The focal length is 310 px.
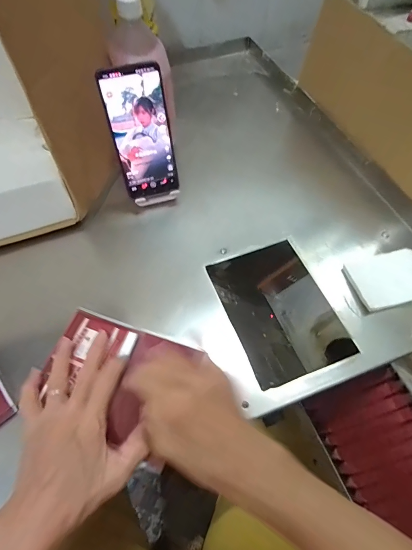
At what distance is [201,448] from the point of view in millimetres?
245

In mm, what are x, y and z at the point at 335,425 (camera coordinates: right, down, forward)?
(165, 192, 399)

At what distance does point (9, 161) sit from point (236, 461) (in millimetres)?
511

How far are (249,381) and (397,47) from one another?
1.581ft

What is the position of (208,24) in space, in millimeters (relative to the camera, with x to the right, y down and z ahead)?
(5, -526, 660)

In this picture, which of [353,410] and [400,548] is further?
[353,410]

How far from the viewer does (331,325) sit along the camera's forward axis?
498mm

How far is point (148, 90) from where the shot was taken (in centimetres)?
38.0

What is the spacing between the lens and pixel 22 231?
0.422 meters

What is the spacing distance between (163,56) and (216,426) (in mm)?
468

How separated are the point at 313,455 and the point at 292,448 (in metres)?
0.026

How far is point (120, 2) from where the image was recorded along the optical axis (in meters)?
0.386

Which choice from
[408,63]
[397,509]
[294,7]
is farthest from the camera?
[294,7]

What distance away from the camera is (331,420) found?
1.320ft

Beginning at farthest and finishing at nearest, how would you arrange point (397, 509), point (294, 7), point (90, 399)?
point (294, 7) > point (397, 509) > point (90, 399)

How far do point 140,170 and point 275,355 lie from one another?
327 mm

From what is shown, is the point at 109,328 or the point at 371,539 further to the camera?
the point at 109,328

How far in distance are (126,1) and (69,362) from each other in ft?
1.431

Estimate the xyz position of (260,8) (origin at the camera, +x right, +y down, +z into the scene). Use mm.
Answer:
(116, -564, 665)

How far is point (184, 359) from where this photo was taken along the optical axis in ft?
0.968

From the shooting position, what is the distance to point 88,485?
261 mm

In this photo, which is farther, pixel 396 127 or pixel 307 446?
pixel 396 127

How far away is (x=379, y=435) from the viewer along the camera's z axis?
1.221ft
